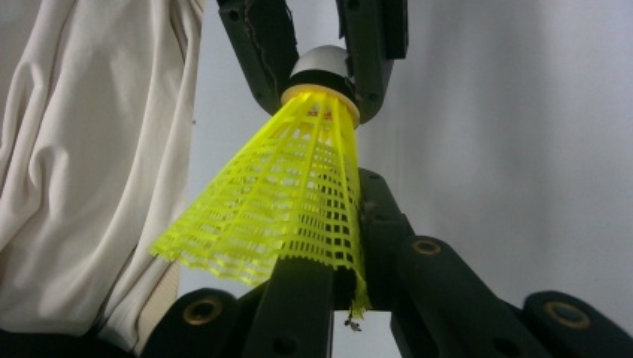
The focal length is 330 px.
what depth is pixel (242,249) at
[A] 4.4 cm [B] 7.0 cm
B
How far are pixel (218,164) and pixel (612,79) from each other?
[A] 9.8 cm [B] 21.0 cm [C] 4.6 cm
B
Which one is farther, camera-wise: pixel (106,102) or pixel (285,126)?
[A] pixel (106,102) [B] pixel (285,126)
A
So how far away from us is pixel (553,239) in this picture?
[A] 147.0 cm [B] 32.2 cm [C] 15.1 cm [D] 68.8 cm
C
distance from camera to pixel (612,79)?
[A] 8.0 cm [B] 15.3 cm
B
